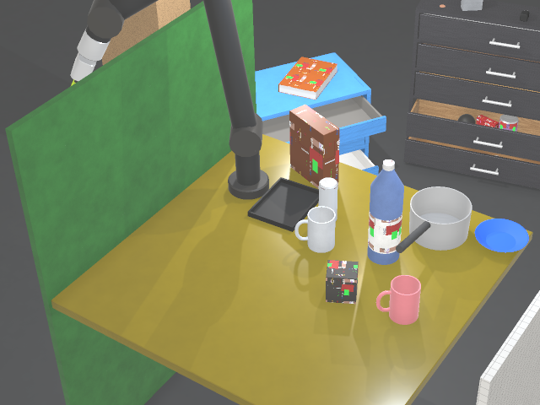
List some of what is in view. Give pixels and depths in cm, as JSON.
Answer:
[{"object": "plate", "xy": [501, 235], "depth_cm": 284.5}, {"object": "mug", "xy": [319, 229], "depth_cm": 276.2}]

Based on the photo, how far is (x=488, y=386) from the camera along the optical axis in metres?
1.877

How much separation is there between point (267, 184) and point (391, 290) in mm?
629

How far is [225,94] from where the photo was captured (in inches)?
111.42

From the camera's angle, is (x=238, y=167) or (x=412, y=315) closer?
(x=412, y=315)

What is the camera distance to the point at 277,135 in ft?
12.612

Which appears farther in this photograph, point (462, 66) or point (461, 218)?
point (462, 66)

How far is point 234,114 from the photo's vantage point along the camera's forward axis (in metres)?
2.856

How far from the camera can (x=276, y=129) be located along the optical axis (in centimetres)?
387.6

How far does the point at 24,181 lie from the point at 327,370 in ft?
2.835

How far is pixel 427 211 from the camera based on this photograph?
9.598 feet

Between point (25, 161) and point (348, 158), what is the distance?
1957 millimetres

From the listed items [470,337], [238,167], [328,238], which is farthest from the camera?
[470,337]

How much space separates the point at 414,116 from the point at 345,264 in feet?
5.328

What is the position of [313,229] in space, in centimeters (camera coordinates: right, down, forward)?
(11.9, 7.5, 277.1)

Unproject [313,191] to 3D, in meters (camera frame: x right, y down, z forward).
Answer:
(0.129, -0.031, 3.022)

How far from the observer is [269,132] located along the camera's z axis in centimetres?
386.3

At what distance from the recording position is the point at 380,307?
8.463 ft
